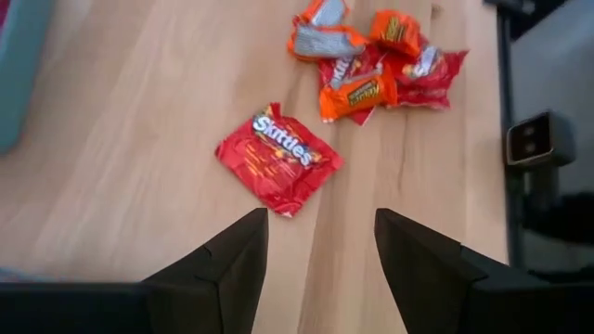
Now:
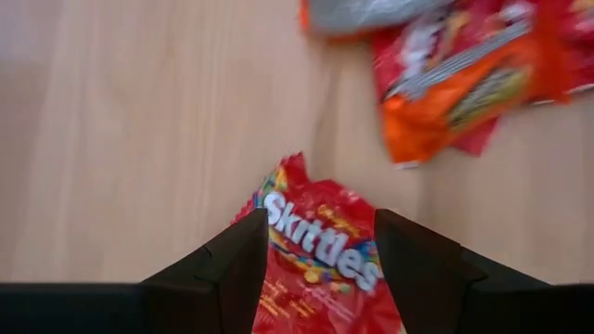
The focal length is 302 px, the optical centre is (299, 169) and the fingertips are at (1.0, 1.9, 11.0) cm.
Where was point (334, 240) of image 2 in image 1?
[291, 141]
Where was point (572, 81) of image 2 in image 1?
[399, 99]
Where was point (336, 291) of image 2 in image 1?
[289, 163]
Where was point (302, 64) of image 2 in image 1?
[285, 65]
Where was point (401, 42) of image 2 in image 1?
[334, 65]
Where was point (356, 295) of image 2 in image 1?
[299, 166]
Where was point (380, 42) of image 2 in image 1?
[324, 64]
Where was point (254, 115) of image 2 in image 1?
[258, 80]
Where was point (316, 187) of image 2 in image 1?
[285, 118]
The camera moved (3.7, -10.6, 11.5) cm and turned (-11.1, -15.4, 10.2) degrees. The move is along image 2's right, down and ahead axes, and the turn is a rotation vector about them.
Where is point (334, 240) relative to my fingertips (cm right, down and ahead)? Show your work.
Same point in image 1: (291, 141)
Lens distortion: small
With the camera's turn undone = (291, 141) rotated by (11.1, 15.4, -10.2) degrees = (364, 73)
Disparity in y = 73 − 240 = -167 px
Pixels from centre = 73 − 169 = -96 px
Depth = (focal length × move down − pixels from centre × move ahead) ÷ disparity = (302 × (-10.6) − (-96) × 11.5) ÷ (-167) = (-3201.2 − (-1104)) ÷ (-167) = -2097.2 ÷ (-167) = 12.6 cm
Right of the camera = (x − centre x) × depth ÷ focal length = (334 − 299) × 12.6 ÷ 302 = 1.5 cm
Down from the camera = (y − centre y) × depth ÷ focal length = (240 − 169) × 12.6 ÷ 302 = 3.0 cm
Offset = (right, down, depth) − fingertips = (1.5, 3.0, 12.6) − (1.0, 1.9, 11.0) = (0.5, 1.1, 1.6) cm
Would closing now pinch that exact spot? maybe
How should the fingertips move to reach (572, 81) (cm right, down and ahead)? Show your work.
Same point in image 1: (399, 99)
Lens distortion: small
With the camera's turn undone = (399, 99) rotated by (11.1, 15.4, -10.2) degrees = (489, -11)
Disparity in y = -11 − 81 = -92 px
Pixels from centre = -11 − 169 = -180 px
Depth = (focal length × move down − pixels from centre × move ahead) ÷ disparity = (302 × (-10.6) − (-180) × 11.5) ÷ (-92) = (-3201.2 − (-2070)) ÷ (-92) = -1131.2 ÷ (-92) = 12.3 cm
Right of the camera ≈ 11.3 cm
Down from the camera ≈ -3.7 cm
Offset = (right, down, depth) − fingertips = (11.3, -3.7, 12.3) − (1.0, 1.9, 11.0) = (10.3, -5.6, 1.3) cm
Would closing now pinch that exact spot? no
